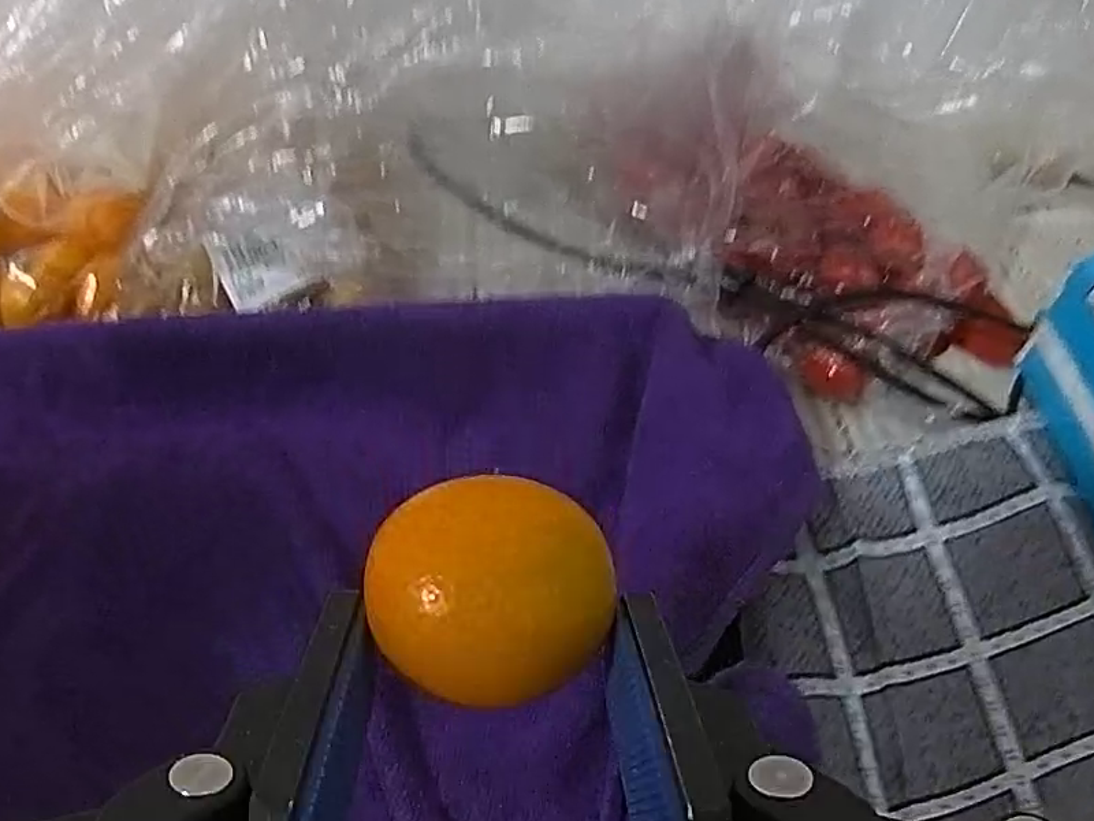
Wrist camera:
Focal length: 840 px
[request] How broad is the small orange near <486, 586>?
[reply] 3.3 centimeters
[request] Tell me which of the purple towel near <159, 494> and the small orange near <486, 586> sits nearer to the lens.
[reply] The small orange
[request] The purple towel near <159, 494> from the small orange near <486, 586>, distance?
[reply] 18.6 centimeters
